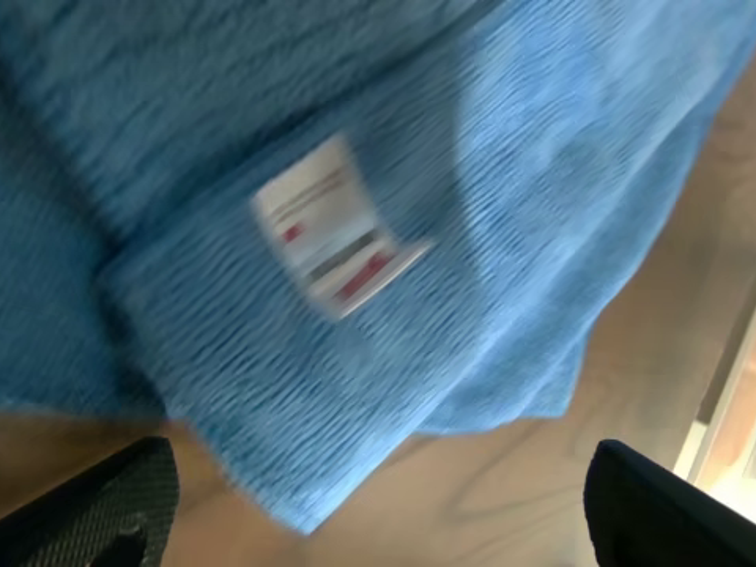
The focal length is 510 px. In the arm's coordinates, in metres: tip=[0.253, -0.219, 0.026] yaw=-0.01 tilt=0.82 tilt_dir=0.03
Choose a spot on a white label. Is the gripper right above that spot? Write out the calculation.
White label: at (344, 257)
Spot straight below the gripper: (318, 426)
Gap right in the picture ~ 0.011 m
Gap up in the picture ~ 0.033 m
Picture right, in the arm's axes = (cos(yaw), sin(yaw)) = (cos(-0.01), sin(-0.01)) = (1.000, -0.010)
Picture up, in the arm's axes = (-sin(yaw), cos(yaw)) = (0.010, 1.000)
Move = gap right * picture right + gap up * picture up = 0.011 * (1.000, -0.010) + 0.033 * (0.010, 1.000) = (0.011, 0.033) m
Goal = tip + move = (0.253, -0.219) + (0.011, 0.033) = (0.264, -0.186) m
Distance to move = sqrt(0.011**2 + 0.033**2) = 0.035 m
Lined up (within 0.02 m)? 0.035 >= 0.02, so no
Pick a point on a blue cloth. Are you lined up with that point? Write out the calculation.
Blue cloth: at (87, 125)
Spot straight below the gripper: (318, 426)
Gap right in the picture ~ -0.028 m
Gap up in the picture ~ 0.061 m
Picture right, in the arm's axes = (cos(yaw), sin(yaw)) = (cos(-0.01), sin(-0.01)) = (1.000, -0.010)
Picture up, in the arm's axes = (-sin(yaw), cos(yaw)) = (0.010, 1.000)
Move = gap right * picture right + gap up * picture up = -0.028 * (1.000, -0.010) + 0.061 * (0.010, 1.000) = (-0.027, 0.061) m
Goal = tip + move = (0.253, -0.219) + (-0.027, 0.061) = (0.226, -0.158) m
Distance to move = sqrt((-0.027)**2 + 0.061**2) = 0.067 m
Lined up (within 0.02 m)? 0.067 >= 0.02, so no
